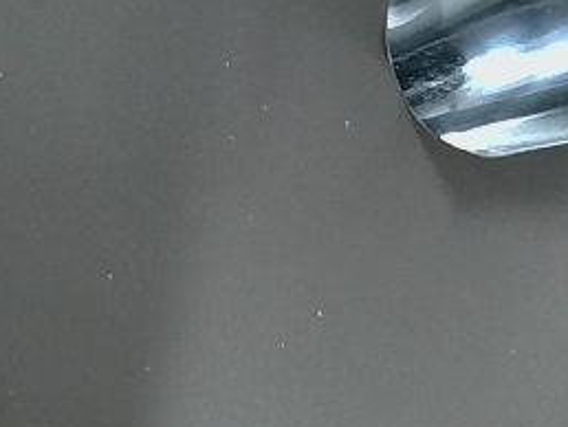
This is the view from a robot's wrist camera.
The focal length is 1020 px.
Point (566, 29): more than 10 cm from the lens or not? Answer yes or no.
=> Yes.
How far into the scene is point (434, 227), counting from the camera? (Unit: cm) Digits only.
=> 33.7
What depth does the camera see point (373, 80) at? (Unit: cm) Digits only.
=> 33.7
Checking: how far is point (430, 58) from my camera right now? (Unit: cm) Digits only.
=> 32.9
